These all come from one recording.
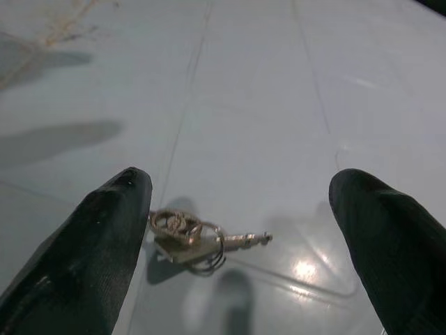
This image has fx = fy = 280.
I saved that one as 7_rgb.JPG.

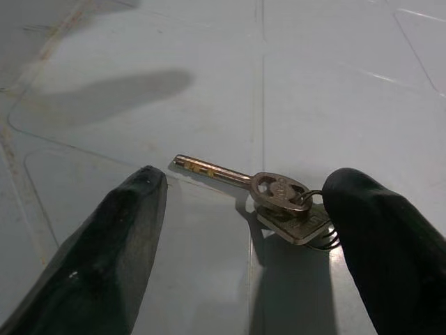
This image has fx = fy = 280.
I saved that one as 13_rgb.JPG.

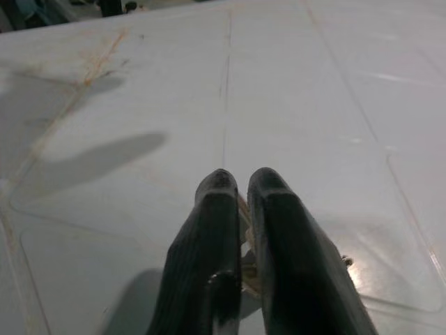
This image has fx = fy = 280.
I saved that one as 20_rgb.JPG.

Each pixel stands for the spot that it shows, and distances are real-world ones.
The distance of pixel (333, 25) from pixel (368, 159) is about 0.219 m.
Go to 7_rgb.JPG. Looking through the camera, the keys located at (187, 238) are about 0.124 m away.
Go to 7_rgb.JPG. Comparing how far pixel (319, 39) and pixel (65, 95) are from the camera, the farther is pixel (319, 39).
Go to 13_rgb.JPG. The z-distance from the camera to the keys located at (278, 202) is 0.105 m.
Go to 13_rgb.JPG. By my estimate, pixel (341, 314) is 0.096 m from the camera.
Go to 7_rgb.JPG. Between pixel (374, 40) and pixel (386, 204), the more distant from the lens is pixel (374, 40).
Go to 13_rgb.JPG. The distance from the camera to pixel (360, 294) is 0.079 m.
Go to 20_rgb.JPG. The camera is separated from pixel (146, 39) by 0.268 m.
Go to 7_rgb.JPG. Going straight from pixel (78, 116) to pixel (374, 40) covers 0.347 m.
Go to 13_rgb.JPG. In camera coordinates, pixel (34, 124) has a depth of 0.116 m.
